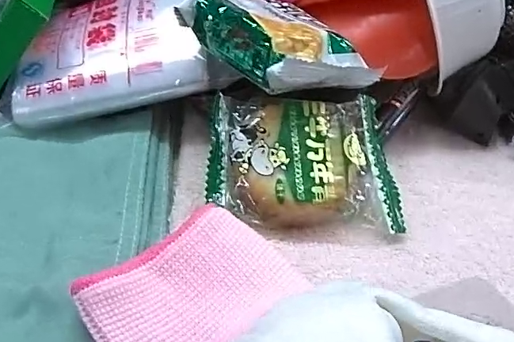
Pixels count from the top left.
Q1. Panning a tight window horizontally from the green-edged snack wrapper toward the white resealable-bag pack: is that a pan to the right or left?
A. right
B. left
A1. B. left

Q2. To slide the white resealable-bag pack away from the centre of the photo, which side of it should you push on, left or right?
A. left
B. right
A2. B. right

